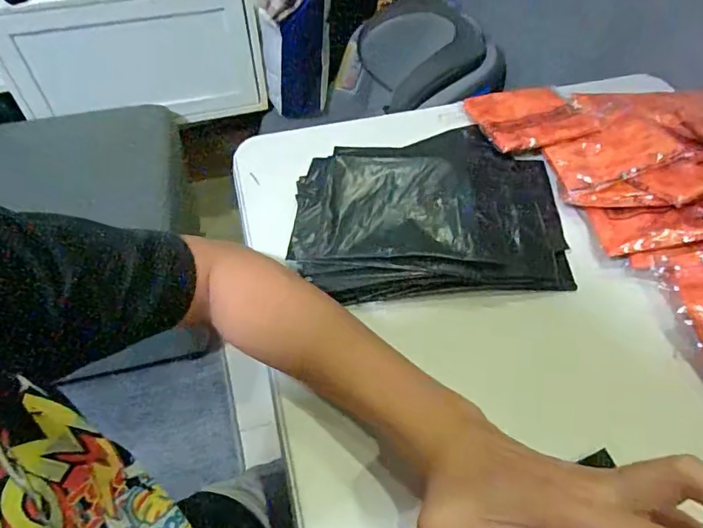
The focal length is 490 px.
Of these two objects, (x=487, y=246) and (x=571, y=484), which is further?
(x=487, y=246)

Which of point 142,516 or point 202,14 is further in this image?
point 202,14

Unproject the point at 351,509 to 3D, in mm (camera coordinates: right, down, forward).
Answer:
(0, 178, 357)

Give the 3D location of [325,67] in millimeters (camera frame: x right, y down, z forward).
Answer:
(-69, -528, 1327)

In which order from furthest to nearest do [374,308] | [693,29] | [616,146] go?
[693,29] > [616,146] > [374,308]

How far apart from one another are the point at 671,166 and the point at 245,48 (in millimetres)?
1017

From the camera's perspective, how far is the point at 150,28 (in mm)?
1144

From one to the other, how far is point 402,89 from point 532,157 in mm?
803

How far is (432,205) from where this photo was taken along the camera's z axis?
0.494m

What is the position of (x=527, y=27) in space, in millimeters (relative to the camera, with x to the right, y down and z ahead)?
(474, -638, 1328)

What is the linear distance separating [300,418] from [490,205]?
273 millimetres

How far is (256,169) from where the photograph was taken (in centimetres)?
60.2

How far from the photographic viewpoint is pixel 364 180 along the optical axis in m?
0.512

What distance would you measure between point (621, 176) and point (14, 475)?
1.830ft

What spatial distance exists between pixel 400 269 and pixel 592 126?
307 mm

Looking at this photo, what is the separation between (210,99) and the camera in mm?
1290

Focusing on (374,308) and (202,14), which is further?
(202,14)

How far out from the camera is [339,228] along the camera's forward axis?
487 mm

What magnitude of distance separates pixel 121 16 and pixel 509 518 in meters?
1.259

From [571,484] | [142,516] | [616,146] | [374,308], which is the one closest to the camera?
[571,484]

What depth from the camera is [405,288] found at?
45.4 cm

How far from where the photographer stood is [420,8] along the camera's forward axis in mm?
1189

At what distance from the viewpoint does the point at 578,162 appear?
0.539 metres
